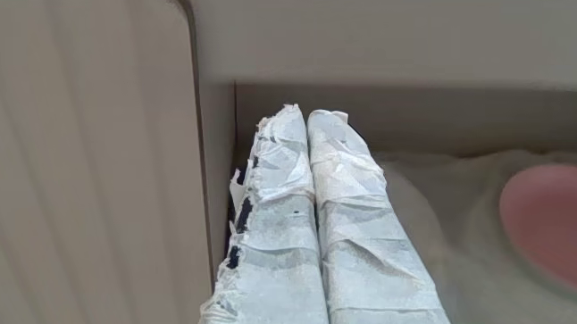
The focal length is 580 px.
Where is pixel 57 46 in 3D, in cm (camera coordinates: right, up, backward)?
(-13.1, 6.5, -32.3)

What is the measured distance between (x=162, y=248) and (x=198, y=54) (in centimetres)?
17.2

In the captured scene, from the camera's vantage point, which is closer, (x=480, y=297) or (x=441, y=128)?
(x=480, y=297)

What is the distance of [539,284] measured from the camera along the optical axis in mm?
640

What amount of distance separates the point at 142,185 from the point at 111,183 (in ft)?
0.07

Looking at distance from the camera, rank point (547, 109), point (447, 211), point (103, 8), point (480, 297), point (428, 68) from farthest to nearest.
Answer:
point (547, 109) → point (447, 211) → point (480, 297) → point (428, 68) → point (103, 8)

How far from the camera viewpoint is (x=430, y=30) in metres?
0.33

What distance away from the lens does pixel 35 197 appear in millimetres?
409

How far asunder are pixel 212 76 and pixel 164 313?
0.25 m

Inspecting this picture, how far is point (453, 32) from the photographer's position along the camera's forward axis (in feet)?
1.10

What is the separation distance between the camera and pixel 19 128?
0.36 m

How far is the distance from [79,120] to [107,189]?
63mm

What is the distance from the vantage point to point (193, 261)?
458 millimetres

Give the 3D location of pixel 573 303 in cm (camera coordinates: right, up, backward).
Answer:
(29.8, -14.8, -62.4)

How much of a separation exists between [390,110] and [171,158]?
49.9 cm

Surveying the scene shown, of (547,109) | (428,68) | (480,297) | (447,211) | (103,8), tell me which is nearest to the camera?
(103,8)

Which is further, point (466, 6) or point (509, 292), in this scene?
point (509, 292)

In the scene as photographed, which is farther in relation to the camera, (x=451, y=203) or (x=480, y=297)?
(x=451, y=203)

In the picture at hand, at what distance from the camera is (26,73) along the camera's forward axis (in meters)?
0.34

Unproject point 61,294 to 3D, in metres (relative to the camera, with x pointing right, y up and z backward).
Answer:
(-0.196, -0.114, -0.491)

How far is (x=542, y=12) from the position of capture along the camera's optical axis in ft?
1.06

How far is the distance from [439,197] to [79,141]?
0.50 m

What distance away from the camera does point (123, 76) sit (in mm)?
337
